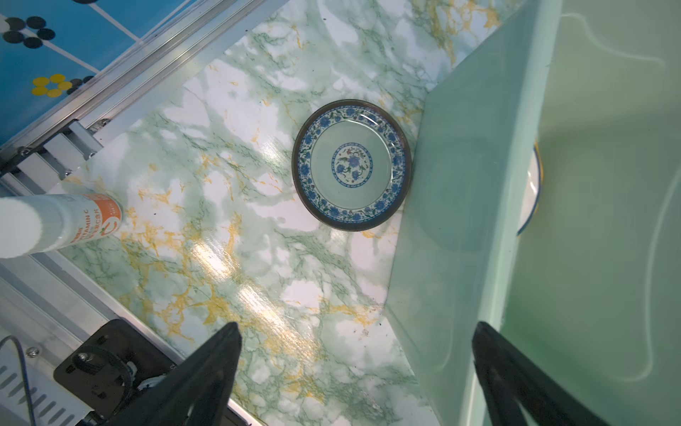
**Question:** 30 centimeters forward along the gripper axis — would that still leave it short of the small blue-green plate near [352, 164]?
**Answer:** no

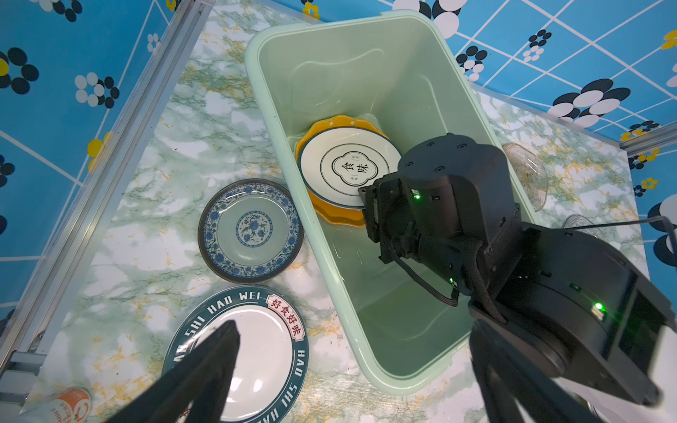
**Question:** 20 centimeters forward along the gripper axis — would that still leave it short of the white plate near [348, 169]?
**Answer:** yes

